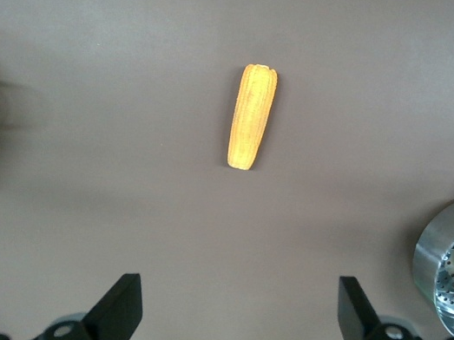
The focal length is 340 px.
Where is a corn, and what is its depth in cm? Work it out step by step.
Location: (258, 84)
Edge pixels: (237, 167), (263, 65)
Size in pixels = √((263 - 237)² + (167 - 65)²) = 105 px
Real size ≈ 15.2 cm
Distance from the camera = focal length × real size / size in pixels = 340 × 15.2 / 105 = 49.2 cm
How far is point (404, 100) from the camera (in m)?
0.517
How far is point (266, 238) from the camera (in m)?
0.564
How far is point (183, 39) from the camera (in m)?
0.496
